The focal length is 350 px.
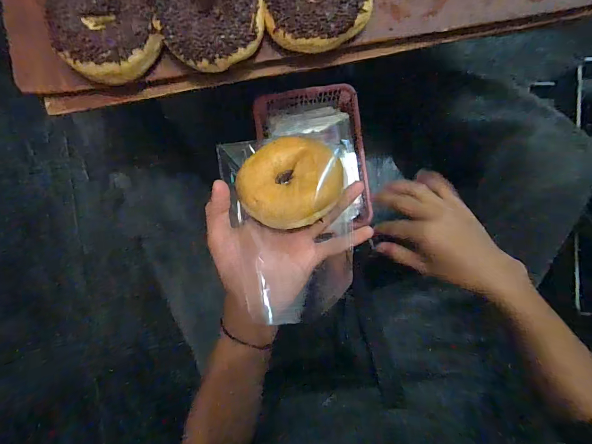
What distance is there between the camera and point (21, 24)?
0.304m

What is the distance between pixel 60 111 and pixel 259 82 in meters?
0.372

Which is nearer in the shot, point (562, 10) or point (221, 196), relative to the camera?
point (221, 196)

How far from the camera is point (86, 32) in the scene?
0.282 m

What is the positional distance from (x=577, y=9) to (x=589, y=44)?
0.307 m

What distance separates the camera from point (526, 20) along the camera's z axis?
0.327m

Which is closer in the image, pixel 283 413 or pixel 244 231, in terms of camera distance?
pixel 244 231

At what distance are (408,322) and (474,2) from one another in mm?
351

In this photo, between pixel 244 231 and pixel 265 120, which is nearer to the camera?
pixel 244 231

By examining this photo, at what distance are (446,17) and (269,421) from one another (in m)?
0.467

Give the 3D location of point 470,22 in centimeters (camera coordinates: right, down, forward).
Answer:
(16.3, -18.6, 32.2)

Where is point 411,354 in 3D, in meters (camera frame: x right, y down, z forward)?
(0.143, 0.165, 0.427)

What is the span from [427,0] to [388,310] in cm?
34.3

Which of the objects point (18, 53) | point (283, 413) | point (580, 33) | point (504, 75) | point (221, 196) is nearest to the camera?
point (221, 196)

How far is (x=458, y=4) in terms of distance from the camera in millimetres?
323

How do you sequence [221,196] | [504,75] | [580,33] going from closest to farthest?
[221,196] < [504,75] < [580,33]

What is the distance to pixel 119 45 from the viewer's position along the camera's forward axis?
0.928ft

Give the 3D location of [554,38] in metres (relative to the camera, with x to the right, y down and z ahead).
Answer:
(0.447, -0.317, 0.597)

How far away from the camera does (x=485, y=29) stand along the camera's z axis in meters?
0.330

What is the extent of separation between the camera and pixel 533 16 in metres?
0.324

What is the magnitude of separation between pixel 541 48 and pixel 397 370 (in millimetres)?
616

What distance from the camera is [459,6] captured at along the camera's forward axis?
1.059ft

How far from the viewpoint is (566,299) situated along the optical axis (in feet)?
1.871
